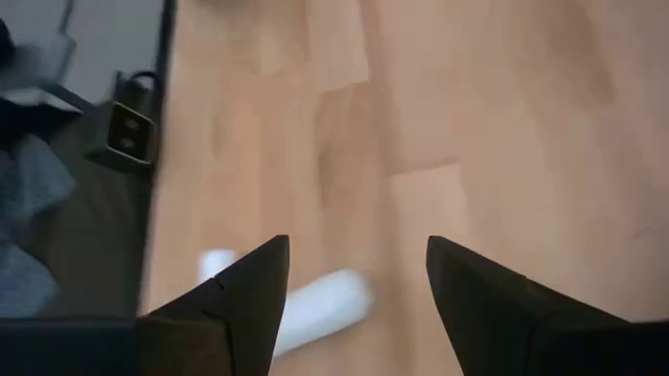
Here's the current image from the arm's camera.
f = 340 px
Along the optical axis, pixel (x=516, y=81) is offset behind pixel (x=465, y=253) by 13 cm.
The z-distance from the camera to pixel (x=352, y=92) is 25 cm.
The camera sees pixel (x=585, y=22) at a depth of 21 cm.
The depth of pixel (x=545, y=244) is 18 cm.
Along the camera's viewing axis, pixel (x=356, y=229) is 22 cm out.
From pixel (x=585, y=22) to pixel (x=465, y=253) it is 22 cm.
